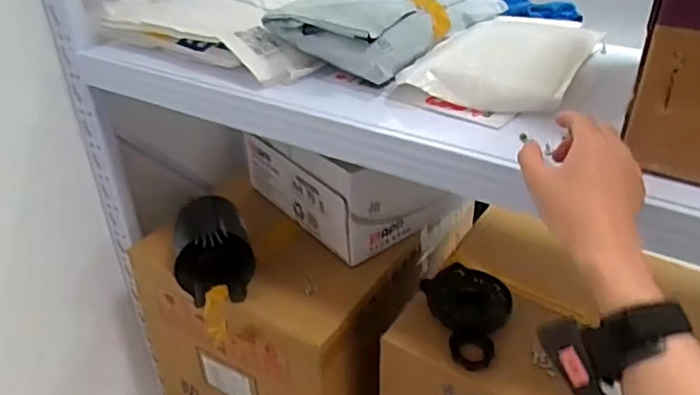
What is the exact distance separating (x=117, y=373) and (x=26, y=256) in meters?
0.339

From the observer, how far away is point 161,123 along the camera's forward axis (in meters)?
1.131

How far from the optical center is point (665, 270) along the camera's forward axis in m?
0.960

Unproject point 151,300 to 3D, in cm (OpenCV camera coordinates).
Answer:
(-34.1, 17.6, 101.5)

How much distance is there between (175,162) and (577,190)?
2.930 ft

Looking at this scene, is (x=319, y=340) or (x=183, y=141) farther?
(x=183, y=141)

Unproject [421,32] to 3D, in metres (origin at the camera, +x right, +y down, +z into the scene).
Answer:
(0.097, -0.223, 0.788)

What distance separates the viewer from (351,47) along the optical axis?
0.703m

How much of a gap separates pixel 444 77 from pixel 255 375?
575 millimetres

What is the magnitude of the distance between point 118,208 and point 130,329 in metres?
0.292

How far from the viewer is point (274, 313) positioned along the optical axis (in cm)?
86.7

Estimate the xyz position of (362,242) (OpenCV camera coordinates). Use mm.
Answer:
(20, 71, 940)

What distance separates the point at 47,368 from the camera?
1.070m

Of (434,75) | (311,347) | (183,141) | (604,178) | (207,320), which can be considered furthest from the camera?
(183,141)

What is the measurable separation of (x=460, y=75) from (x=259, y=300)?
44.9 centimetres

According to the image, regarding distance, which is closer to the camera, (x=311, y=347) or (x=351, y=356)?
(x=311, y=347)

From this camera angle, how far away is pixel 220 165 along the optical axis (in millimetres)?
1234

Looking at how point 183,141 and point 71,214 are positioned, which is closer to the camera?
point 71,214

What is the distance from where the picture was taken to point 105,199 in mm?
1039

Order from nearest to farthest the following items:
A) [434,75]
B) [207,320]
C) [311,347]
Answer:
[434,75]
[311,347]
[207,320]

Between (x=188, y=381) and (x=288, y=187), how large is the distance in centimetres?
41.4

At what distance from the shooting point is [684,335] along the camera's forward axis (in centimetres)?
39.7

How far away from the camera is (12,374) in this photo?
1021 millimetres
